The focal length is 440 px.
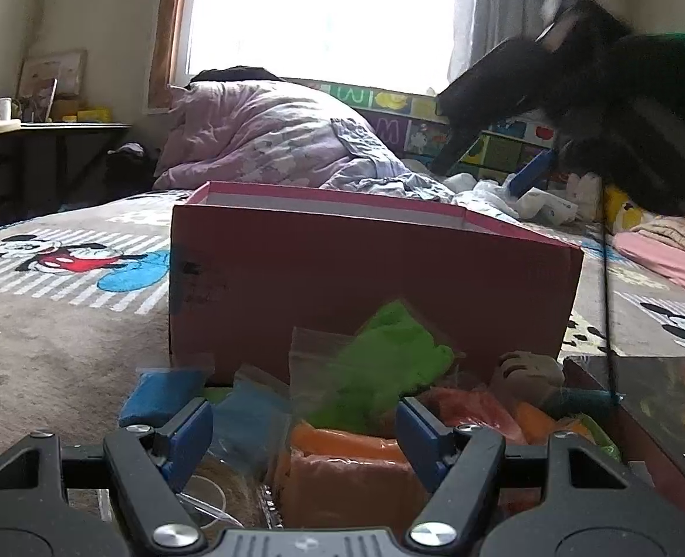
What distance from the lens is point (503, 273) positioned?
0.265 metres

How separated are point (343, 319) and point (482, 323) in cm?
9.1

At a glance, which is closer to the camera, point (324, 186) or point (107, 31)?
point (324, 186)

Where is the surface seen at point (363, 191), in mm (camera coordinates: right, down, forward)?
(57, -231, 1149)

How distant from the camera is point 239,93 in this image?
129.5 cm

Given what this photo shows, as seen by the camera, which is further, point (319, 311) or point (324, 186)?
point (324, 186)

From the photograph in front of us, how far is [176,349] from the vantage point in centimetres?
24.0

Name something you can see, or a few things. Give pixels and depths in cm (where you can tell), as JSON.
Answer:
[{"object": "desk", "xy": [31, 134]}, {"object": "lilac duvet", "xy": [274, 139], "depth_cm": 121.7}, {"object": "pink-red cardboard box", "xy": [368, 286], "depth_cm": 24.7}]

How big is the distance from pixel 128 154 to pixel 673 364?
167.2cm

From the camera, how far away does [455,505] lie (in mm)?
68

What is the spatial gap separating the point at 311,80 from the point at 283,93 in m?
0.354

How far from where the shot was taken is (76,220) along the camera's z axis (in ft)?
2.234

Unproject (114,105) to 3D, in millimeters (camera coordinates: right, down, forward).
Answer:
(-992, -784, 1657)

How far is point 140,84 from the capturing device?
1647 millimetres

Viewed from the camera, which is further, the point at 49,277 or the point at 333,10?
the point at 333,10

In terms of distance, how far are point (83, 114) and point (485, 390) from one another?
191.2 cm

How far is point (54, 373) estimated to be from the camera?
23.3 centimetres

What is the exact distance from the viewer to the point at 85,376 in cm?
23.9
